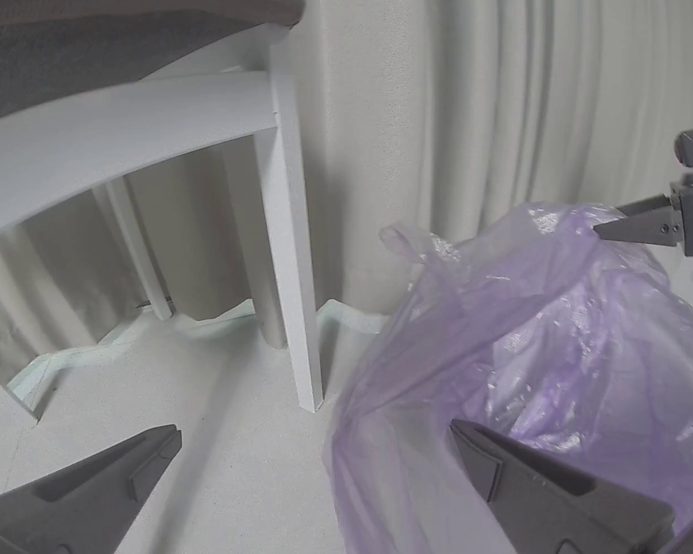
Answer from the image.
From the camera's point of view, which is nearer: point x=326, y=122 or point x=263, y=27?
point x=263, y=27

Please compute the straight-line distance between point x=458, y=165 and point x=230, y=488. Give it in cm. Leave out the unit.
54.0

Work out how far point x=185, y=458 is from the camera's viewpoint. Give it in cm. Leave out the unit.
30.3

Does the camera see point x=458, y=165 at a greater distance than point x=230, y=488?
yep

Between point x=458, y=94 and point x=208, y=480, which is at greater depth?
point x=458, y=94

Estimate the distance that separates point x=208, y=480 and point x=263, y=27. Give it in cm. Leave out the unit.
44.6

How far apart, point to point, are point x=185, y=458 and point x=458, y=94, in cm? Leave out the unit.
62.7

